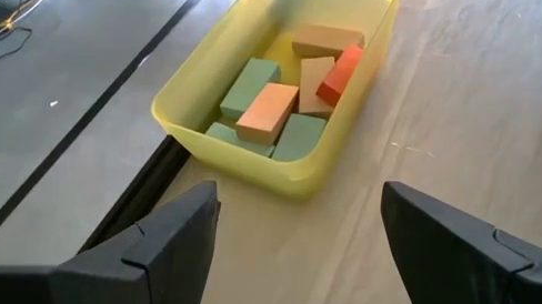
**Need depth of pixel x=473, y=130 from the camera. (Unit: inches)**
approx. 10.4in

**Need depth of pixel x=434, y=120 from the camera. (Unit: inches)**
approx. 10.8in

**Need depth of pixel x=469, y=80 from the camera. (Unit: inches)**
approx. 11.3in

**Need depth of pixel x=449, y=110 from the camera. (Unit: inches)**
approx. 10.9in

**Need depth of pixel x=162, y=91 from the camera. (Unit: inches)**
approx. 10.0in

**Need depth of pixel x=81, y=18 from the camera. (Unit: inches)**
approx. 85.6in

